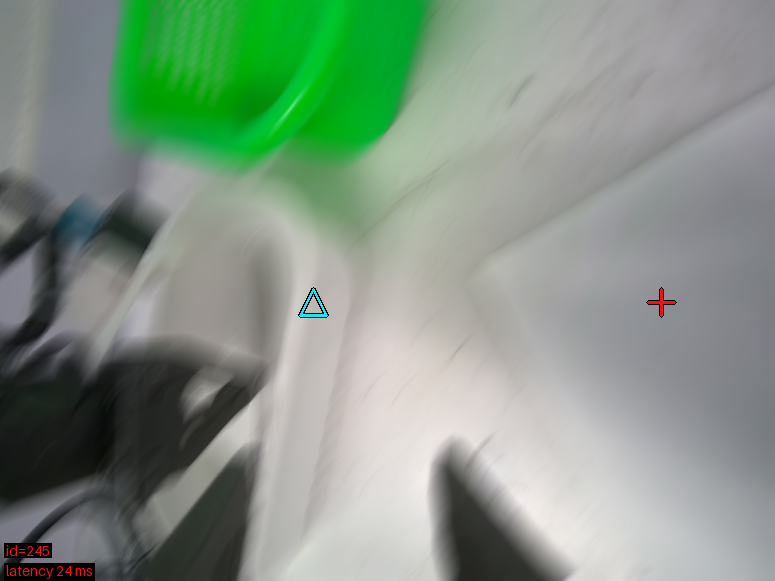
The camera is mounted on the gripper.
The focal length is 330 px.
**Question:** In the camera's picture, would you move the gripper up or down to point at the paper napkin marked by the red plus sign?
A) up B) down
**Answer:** A

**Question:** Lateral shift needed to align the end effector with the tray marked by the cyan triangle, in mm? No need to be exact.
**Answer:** 12 millimetres to the left

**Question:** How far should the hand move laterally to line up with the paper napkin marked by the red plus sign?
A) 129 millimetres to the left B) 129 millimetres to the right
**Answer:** B

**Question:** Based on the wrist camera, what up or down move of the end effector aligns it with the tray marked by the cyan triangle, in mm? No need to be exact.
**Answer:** 3 millimetres up

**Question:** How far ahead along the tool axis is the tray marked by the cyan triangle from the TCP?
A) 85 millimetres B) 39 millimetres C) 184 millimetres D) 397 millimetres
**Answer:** A

